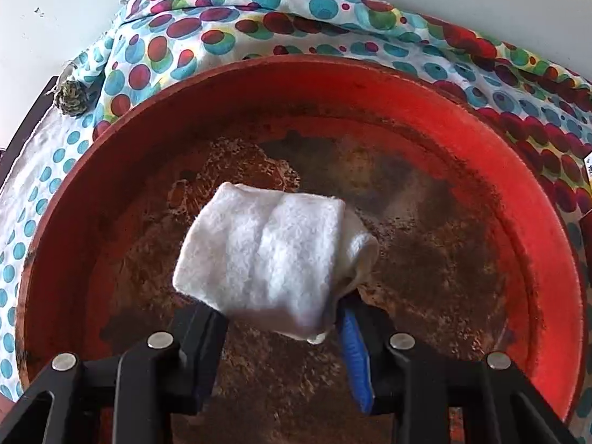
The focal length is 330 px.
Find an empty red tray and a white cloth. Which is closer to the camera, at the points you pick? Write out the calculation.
Empty red tray: at (526, 213), depth ≈ 17.8 cm
White cloth: at (273, 254), depth ≈ 9.9 cm
Comparison: 9.9 < 17.8
Answer: white cloth
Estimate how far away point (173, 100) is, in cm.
19.6
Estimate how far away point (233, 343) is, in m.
0.161
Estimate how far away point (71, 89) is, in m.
0.395
